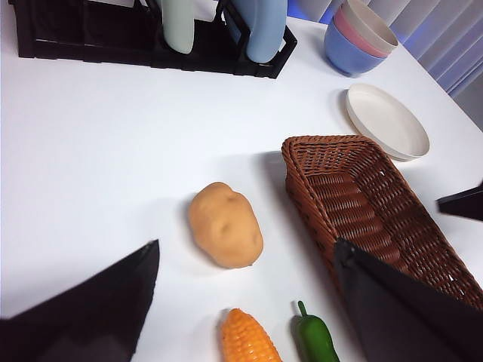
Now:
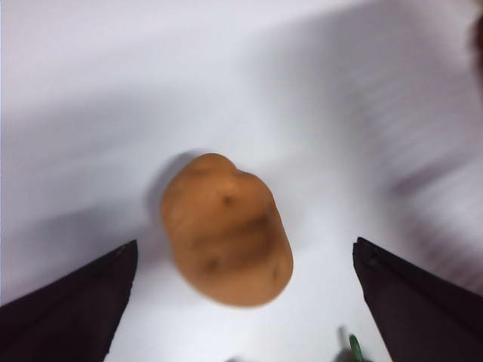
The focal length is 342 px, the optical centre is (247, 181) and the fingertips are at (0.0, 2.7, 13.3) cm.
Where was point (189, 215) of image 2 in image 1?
[210, 204]
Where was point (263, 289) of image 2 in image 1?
[248, 245]
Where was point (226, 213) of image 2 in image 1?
[228, 205]
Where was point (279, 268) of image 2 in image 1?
[256, 238]
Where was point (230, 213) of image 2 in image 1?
[231, 205]
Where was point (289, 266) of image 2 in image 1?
[261, 241]
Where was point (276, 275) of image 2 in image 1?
[255, 241]
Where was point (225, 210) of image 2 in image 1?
[228, 203]
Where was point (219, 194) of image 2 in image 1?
[225, 196]
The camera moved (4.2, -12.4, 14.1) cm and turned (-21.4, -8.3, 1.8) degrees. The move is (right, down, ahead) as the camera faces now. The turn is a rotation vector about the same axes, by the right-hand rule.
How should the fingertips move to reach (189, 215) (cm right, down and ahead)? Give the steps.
Match in image 1: (210, 204)
Lens distortion: small
Without the rotation = (210, 204) rotated by (21.4, 8.3, -1.8) degrees = (258, 73)
Disparity in y = 73 − 215 = -142 px
Pixels from centre = 73 − 181 = -108 px
Depth = (focal length × move down − pixels from centre × move ahead) ÷ disparity = (342 × (-12.4) − (-108) × 14.1) ÷ (-142) = (-4240.8 − (-1522.8)) ÷ (-142) = -2718 ÷ (-142) = 19.1 cm
Right of the camera = (x − centre x) × depth ÷ focal length = (189 − 247) × 19.1 ÷ 342 = -3.2 cm
Down from the camera = (y − centre y) × depth ÷ focal length = (215 − 181) × 19.1 ÷ 342 = 1.9 cm
Offset = (right, down, depth) − fingertips = (-3.2, 1.9, 19.1) − (0.0, 2.7, 13.3) = (-3.2, -0.8, 5.8) cm
If I closed now, would that point be between the fingertips? no
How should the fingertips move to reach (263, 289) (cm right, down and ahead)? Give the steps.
Match in image 1: (248, 245)
Lens distortion: small
Without the rotation = (248, 245) rotated by (21.4, 8.3, -1.8) degrees = (299, 115)
Disparity in y = 115 − 289 = -174 px
Pixels from centre = 115 − 181 = -66 px
Depth = (focal length × move down − pixels from centre × move ahead) ÷ disparity = (342 × (-12.4) − (-66) × 14.1) ÷ (-174) = (-4240.8 − (-930.6)) ÷ (-174) = -3310.2 ÷ (-174) = 19.0 cm
Right of the camera = (x − centre x) × depth ÷ focal length = (263 − 247) × 19.0 ÷ 342 = 0.9 cm
Down from the camera = (y − centre y) × depth ÷ focal length = (289 − 181) × 19.0 ÷ 342 = 6.0 cm
Offset = (right, down, depth) − fingertips = (0.9, 6.0, 19.0) − (0.0, 2.7, 13.3) = (0.9, 3.3, 5.7) cm
If I closed now, would that point be between the fingertips? no
